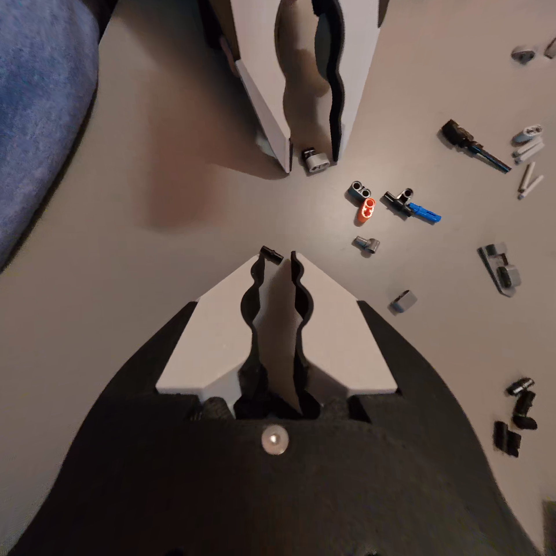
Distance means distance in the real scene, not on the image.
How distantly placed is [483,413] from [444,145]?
0.190 metres

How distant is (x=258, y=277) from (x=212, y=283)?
0.046 metres

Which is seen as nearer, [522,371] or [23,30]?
[23,30]

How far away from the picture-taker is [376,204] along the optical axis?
0.550ft

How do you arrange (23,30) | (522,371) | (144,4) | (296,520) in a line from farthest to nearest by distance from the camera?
(144,4)
(522,371)
(23,30)
(296,520)

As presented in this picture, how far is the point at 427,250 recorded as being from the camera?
16.5 centimetres

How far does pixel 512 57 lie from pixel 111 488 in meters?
0.339

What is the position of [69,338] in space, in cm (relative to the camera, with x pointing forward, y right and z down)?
(14.7, -13.1, 3.8)

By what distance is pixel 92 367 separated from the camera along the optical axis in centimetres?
14.5

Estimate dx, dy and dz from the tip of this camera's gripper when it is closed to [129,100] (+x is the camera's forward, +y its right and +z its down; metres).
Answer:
(0.017, -0.108, -0.114)

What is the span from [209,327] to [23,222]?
160 millimetres

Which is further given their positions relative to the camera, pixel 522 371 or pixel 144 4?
pixel 144 4

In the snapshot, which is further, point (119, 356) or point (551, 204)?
point (551, 204)

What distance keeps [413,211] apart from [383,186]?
0.090ft

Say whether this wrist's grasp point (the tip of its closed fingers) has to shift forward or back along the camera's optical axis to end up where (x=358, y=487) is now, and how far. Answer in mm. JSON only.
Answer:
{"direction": "back", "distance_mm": 110}

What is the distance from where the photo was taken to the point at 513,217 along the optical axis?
170 millimetres

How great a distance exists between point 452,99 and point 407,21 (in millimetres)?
75

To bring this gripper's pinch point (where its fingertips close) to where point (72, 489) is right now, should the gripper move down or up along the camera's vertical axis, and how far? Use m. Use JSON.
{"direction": "down", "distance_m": 0.056}

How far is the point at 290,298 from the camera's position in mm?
157

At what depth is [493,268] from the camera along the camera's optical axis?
0.162m

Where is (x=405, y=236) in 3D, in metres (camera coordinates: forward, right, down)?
(0.165, 0.090, -0.029)

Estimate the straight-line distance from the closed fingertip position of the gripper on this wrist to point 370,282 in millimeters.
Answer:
66

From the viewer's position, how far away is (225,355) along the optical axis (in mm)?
72

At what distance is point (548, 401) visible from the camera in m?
0.154

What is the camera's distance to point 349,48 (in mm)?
124

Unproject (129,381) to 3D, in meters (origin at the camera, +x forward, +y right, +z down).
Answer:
(0.064, -0.041, 0.029)

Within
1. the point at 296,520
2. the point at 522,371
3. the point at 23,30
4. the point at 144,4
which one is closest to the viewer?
the point at 296,520
